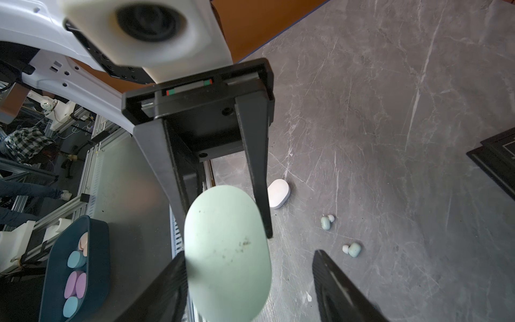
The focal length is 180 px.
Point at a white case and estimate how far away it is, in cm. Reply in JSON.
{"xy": [278, 193], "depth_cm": 36.3}
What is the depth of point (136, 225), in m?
0.52
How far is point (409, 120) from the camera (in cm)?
34.2
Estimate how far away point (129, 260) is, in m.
0.48
